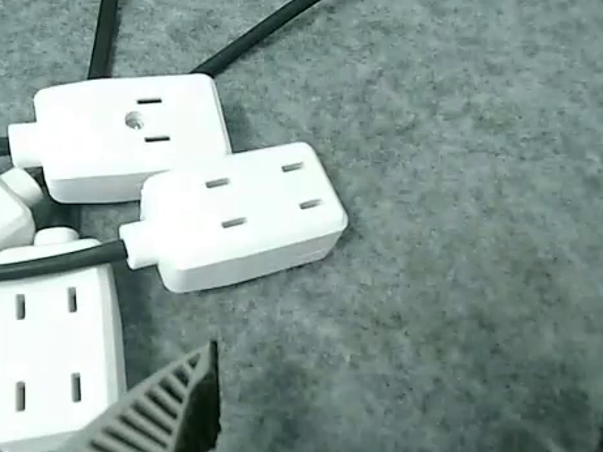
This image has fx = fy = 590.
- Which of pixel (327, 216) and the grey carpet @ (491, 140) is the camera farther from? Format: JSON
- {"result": "grey carpet @ (491, 140)"}
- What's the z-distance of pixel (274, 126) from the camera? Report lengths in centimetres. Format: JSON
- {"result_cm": 19.1}
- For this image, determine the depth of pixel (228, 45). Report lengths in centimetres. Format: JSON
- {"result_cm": 19.9}
